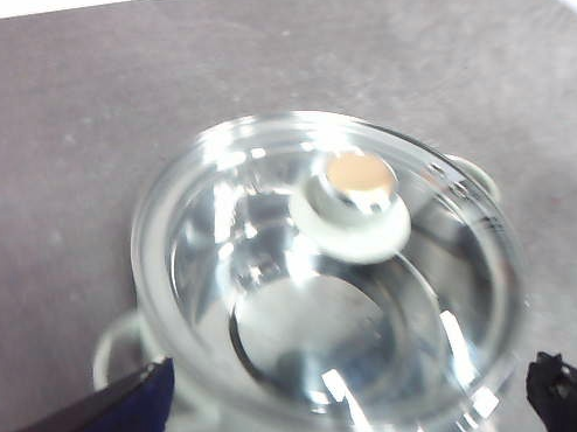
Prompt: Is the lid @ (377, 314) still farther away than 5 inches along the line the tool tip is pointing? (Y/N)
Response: Y

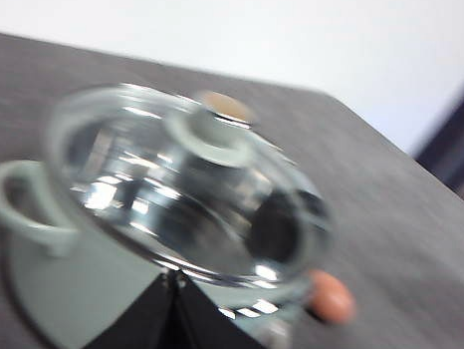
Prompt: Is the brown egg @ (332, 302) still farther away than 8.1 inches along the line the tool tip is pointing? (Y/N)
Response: Y

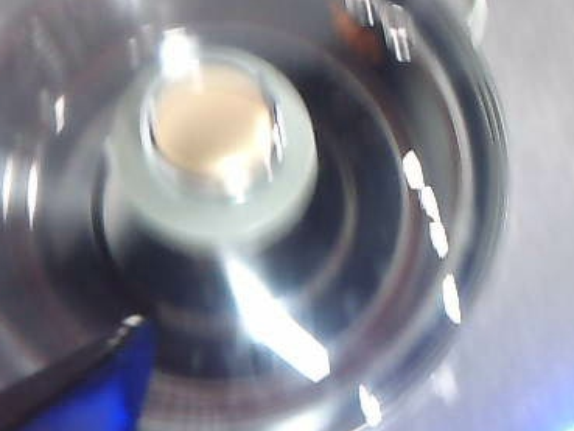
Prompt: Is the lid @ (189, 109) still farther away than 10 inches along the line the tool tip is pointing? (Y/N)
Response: N

